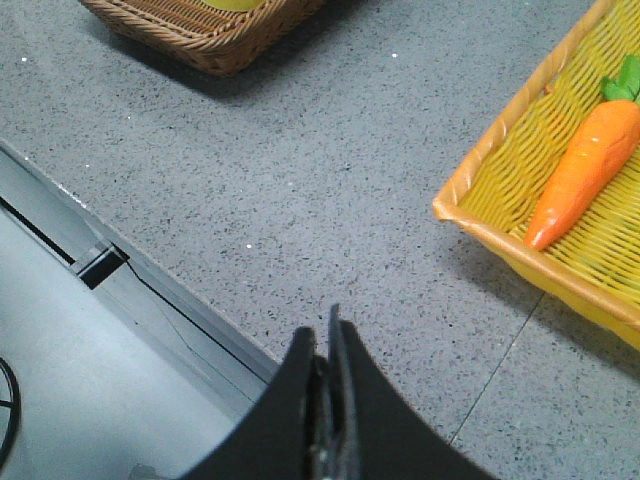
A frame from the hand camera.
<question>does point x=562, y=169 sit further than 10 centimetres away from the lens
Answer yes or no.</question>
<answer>Yes.</answer>
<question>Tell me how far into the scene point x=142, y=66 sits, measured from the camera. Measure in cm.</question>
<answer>47.8</answer>
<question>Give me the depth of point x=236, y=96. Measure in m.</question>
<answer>0.444</answer>
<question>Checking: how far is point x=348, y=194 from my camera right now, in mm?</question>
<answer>371</answer>
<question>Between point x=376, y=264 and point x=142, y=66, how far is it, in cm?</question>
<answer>31.1</answer>
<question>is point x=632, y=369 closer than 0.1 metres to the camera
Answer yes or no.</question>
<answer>No.</answer>
